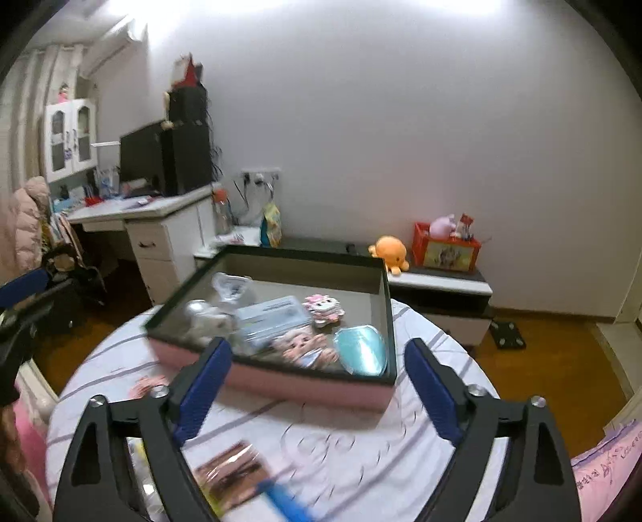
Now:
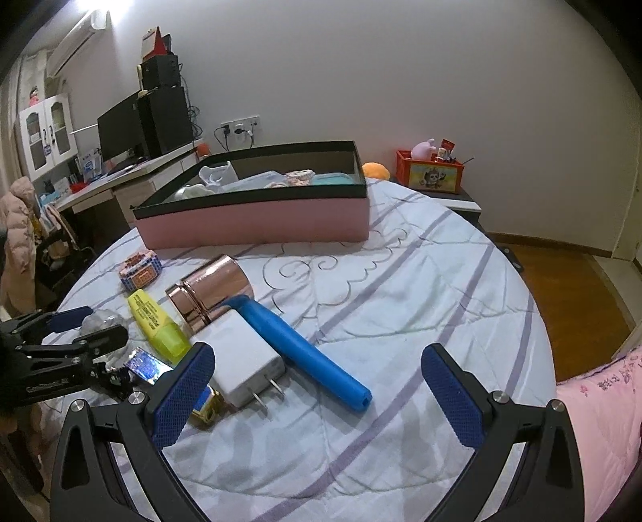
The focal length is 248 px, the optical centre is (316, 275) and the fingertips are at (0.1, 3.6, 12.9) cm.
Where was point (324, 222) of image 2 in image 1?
[346, 398]
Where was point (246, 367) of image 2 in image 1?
out of view
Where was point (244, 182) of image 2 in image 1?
[263, 310]
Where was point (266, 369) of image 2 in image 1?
out of view
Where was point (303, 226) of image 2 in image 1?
[325, 398]
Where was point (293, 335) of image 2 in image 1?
[304, 516]
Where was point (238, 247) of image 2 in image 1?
[255, 401]
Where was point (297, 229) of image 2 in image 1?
[317, 398]
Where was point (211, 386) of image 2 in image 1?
out of view
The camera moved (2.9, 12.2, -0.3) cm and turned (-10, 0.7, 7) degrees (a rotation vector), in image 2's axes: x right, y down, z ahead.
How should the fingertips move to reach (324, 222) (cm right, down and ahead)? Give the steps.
Same point in image 1: (346, 398)
Lens distortion: too large to triangulate
Depth ~ 22.8 cm
Right of the camera = (x - centre x) * depth / focal length = (324 - 316) * 22.8 / 248 = 0.7 cm
Down from the camera = (y - centre y) * depth / focal length = (222 - 275) * 22.8 / 248 = -4.9 cm
Offset = (right, down, depth) - fingertips = (0.7, -4.9, 22.8) - (0.1, 3.6, 12.9) = (0.6, -8.5, 9.9) cm
Between the fingers? no
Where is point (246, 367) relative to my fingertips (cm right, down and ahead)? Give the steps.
Same point in image 1: out of view, so can't triangulate
Depth ~ 12.3 cm
Right of the camera ~ -3.8 cm
Down from the camera ~ 5.0 cm
Offset = (right, down, depth) - fingertips = (-3.8, 5.0, 12.3) - (0.1, 3.6, 12.9) = (-3.9, 1.4, -0.6) cm
Between the fingers? maybe
